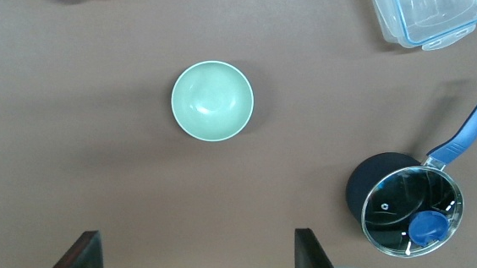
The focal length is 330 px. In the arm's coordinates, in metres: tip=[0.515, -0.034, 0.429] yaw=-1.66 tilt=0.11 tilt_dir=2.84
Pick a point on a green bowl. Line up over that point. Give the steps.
Green bowl: at (212, 92)
Spot straight below the gripper: (218, 94)
Offset right in the picture ≈ -0.009 m
Offset up in the picture ≈ 0.004 m
Picture right, in the arm's axes = (cos(yaw), sin(yaw)) = (cos(-1.66), sin(-1.66)) = (-0.089, -0.996)
Picture up, in the arm's axes = (-sin(yaw), cos(yaw)) = (0.996, -0.089)
Move = offset right × picture right + offset up × picture up = -0.009 × (-0.089, -0.996) + 0.004 × (0.996, -0.089) = (0.005, 0.009) m
Goal = tip + move = (0.515, -0.034) + (0.005, 0.009) = (0.520, -0.025) m
Distance to move = √(0.005² + 0.009²) = 0.010 m
Lined up before moving (within 0.02 m)? 0.010 < 0.02, so yes
